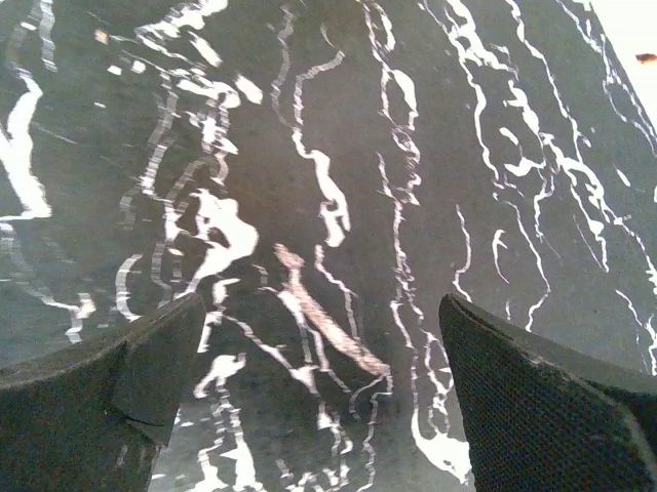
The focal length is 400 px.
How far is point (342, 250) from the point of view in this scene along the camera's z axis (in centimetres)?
19.3

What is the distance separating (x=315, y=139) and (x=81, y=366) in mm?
160

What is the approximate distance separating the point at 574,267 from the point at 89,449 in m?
0.217

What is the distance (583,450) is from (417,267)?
0.131 meters

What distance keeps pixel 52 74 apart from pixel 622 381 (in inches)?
10.30

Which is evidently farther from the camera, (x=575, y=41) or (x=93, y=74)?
(x=575, y=41)

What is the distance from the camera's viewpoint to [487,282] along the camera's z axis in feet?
0.646

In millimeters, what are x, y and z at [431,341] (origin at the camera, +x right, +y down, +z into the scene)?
(47, 42, 184)

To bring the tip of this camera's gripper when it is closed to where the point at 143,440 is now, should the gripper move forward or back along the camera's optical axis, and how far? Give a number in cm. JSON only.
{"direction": "back", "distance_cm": 5.0}

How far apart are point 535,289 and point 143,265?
187mm

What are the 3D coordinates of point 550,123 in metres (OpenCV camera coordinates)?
(0.130, -0.075, 0.234)

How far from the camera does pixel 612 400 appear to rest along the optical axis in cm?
6.0

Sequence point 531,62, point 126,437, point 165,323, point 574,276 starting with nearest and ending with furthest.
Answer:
point 126,437 < point 165,323 < point 574,276 < point 531,62

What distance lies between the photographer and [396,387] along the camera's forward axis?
0.176 metres

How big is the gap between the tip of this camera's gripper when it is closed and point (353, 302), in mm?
39

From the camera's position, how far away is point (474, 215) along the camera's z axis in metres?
0.208

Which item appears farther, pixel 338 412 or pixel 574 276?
pixel 574 276

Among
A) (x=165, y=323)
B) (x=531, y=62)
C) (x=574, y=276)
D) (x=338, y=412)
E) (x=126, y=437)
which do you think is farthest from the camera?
(x=531, y=62)

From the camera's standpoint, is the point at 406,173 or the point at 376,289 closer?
the point at 376,289

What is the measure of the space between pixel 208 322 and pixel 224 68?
0.138 metres

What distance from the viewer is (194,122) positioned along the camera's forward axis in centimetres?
20.5

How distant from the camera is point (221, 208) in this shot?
192 mm

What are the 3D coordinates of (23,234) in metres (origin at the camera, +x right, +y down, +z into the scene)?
(-0.136, -0.007, 0.177)

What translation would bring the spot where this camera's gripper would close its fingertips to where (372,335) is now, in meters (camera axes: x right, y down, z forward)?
(0.022, 0.019, 0.033)

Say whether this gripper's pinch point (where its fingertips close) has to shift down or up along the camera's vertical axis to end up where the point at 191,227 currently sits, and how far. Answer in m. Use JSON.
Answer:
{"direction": "up", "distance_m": 0.030}

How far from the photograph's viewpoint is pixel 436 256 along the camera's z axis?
19.8 cm

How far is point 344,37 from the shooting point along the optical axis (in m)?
0.235
